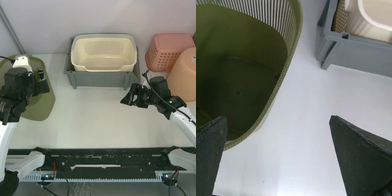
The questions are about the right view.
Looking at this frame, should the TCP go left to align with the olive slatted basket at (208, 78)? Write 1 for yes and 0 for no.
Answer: 1
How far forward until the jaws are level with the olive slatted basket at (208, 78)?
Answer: 26.4cm.
